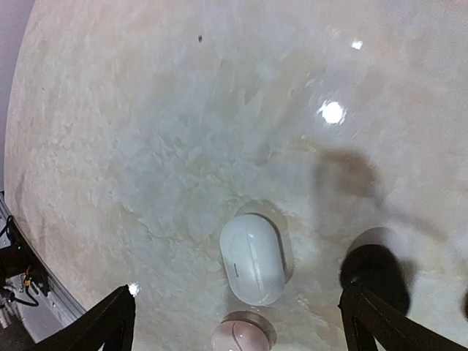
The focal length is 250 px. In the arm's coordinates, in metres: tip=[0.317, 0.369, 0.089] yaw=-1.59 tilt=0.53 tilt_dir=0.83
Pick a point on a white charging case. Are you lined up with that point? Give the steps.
White charging case: pixel (249, 244)
Going straight down, the gripper lands at: (284, 240)
Offset right in the image ≈ -0.019 m
Offset up in the image ≈ 0.002 m
Image right, in the arm's axes = (cos(yaw), sin(yaw)) = (cos(-1.59), sin(-1.59)) = (-0.019, -1.000)
Image up, in the arm's axes = (-sin(yaw), cos(yaw)) = (1.000, -0.019)
Move = offset right · image right + offset up · image up = -0.019 · (-0.019, -1.000) + 0.002 · (1.000, -0.019) = (0.002, 0.019) m
Goal = tip + move = (0.317, 0.369) + (0.002, 0.019) = (0.319, 0.388) m
Distance to move = √(0.002² + 0.019²) = 0.019 m
Lined up (within 0.02 m)? 0.019 < 0.02, so yes
